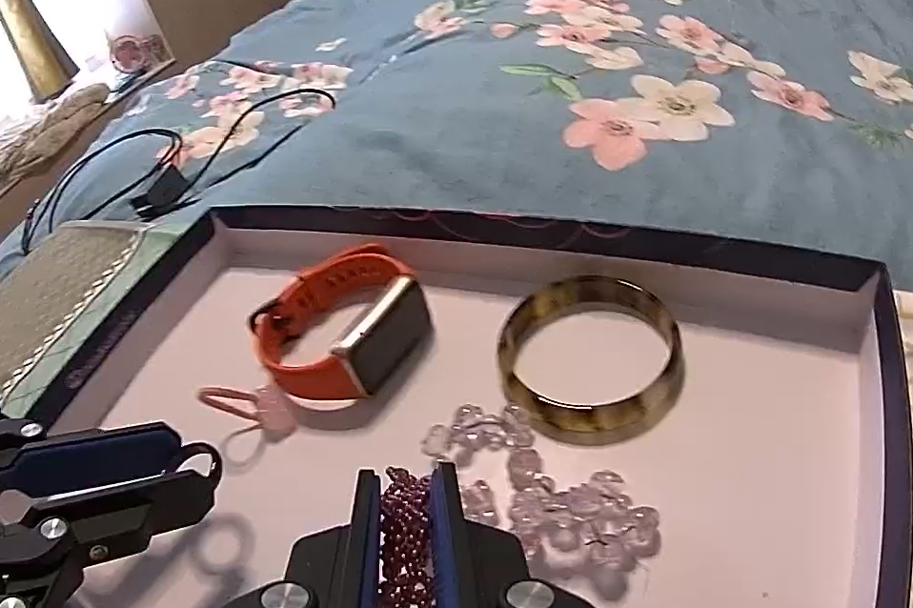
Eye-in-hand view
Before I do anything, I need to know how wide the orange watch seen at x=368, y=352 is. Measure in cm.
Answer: It measures about 6.3 cm.
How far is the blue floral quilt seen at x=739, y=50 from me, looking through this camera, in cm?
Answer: Around 49.8 cm.
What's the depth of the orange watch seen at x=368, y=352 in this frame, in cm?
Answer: Depth: 19.7 cm.
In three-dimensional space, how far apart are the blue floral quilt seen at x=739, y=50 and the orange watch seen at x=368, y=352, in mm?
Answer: Around 578 mm, point to point.
